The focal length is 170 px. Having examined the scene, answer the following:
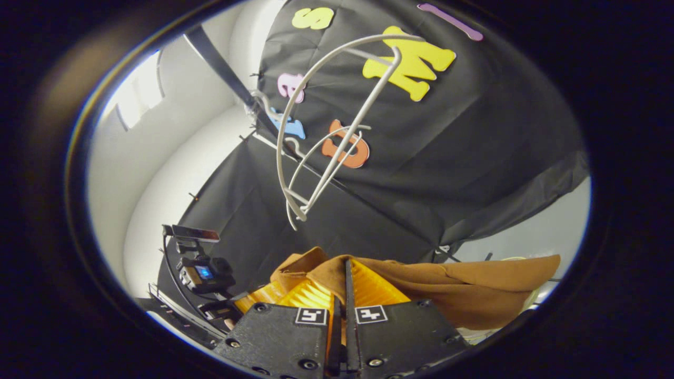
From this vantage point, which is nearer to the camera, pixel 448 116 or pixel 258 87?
pixel 448 116

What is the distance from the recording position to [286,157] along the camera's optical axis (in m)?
1.092

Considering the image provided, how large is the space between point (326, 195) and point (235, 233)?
2.534 feet

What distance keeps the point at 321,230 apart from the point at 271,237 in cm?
35.6

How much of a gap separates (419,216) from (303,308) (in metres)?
1.093

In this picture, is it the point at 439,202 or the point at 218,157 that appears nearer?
the point at 439,202

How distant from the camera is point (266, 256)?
42.48 inches

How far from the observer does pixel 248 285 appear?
1.065m

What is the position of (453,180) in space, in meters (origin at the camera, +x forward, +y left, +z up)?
(0.728, -0.599, 0.076)

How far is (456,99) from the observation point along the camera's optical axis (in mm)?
426

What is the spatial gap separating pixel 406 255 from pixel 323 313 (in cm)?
105.6

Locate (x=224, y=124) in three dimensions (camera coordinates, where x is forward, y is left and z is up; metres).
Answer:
(1.464, 1.302, 0.902)

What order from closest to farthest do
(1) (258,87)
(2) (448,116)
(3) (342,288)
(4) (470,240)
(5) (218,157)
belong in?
(3) (342,288), (2) (448,116), (1) (258,87), (4) (470,240), (5) (218,157)

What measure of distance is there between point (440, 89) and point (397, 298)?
72.3 centimetres

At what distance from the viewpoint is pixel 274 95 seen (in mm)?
825

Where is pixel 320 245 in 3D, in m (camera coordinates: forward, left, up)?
(0.987, 0.104, -0.355)

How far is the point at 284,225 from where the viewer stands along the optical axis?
0.990 m

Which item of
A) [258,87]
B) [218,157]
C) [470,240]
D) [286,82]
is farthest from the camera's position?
[218,157]

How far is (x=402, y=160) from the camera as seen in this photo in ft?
2.616

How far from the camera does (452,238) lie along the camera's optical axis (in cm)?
101.7

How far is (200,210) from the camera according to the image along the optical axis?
1057 mm

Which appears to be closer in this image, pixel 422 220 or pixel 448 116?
pixel 448 116

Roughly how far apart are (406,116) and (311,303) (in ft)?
2.480
